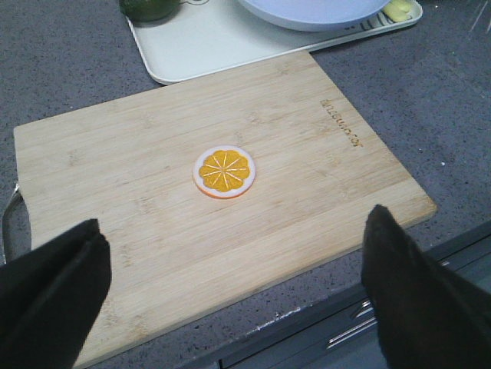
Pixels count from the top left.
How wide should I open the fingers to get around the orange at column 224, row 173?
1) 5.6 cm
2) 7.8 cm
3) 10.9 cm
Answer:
1)
